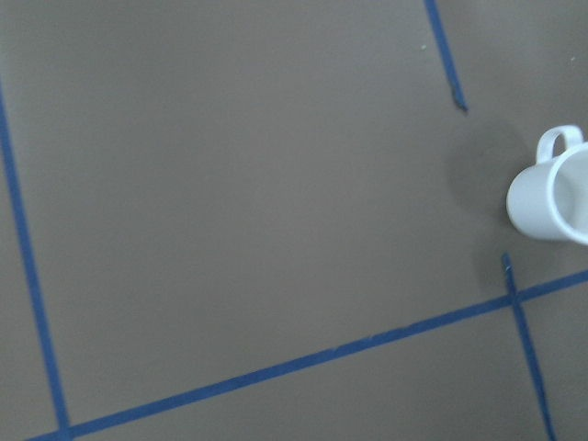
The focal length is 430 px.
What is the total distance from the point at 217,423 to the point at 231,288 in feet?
0.373

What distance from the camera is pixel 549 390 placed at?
37.8 centimetres

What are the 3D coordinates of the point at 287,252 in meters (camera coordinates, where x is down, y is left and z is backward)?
(0.026, 0.006, -0.377)

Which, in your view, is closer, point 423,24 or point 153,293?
point 153,293

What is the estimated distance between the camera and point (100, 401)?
0.360m

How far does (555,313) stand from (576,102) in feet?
0.649

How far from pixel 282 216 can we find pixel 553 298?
0.839ft

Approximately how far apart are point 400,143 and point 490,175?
0.088m

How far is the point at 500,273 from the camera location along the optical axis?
15.13 inches

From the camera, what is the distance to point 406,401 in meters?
0.371

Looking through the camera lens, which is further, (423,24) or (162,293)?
(423,24)

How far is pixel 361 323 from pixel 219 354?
4.98 inches

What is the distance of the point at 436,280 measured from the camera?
38.1 centimetres

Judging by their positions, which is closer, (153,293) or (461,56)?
(153,293)

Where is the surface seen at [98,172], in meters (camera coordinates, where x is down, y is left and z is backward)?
(-0.044, 0.172, -0.376)

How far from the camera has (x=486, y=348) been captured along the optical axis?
0.378 meters

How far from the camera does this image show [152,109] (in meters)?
0.382

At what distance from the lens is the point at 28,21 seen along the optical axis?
0.381 meters

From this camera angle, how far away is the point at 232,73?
15.25 inches

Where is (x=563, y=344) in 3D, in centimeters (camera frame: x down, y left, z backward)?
(11.0, -24.2, -38.1)

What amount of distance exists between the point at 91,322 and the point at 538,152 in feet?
1.372
